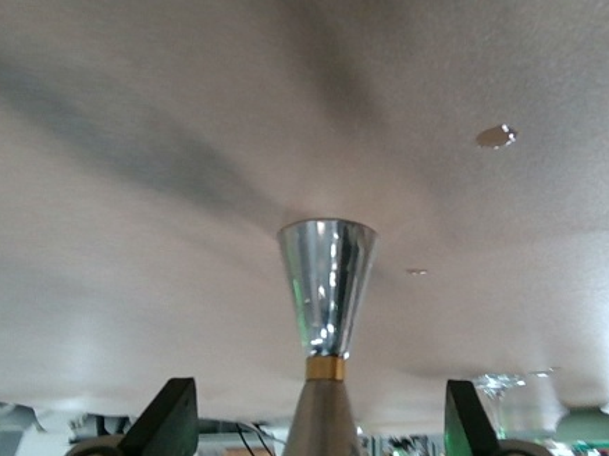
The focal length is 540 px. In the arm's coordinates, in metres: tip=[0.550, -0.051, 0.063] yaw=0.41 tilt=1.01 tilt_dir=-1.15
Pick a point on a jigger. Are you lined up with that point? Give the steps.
Jigger: at (327, 295)
Where the gripper would land if it went straight down: (319, 212)
Gap right in the picture ~ 0.001 m
Gap up in the picture ~ -0.022 m
Picture right, in the arm's axes = (cos(yaw), sin(yaw)) = (cos(0.41), sin(0.41)) = (0.917, 0.399)
Picture up, in the arm's axes = (-sin(yaw), cos(yaw)) = (-0.399, 0.917)
Move = gap right * picture right + gap up * picture up = 0.001 * (0.917, 0.399) + (-0.022) * (-0.399, 0.917) = (0.010, -0.020) m
New position = tip + move = (0.550, -0.051) + (0.010, -0.020) = (0.560, -0.071) m
Length of the move = sqrt(0.010**2 + (-0.020)**2) = 0.022 m
Lined up (within 0.02 m)? 0.022 >= 0.02, so no
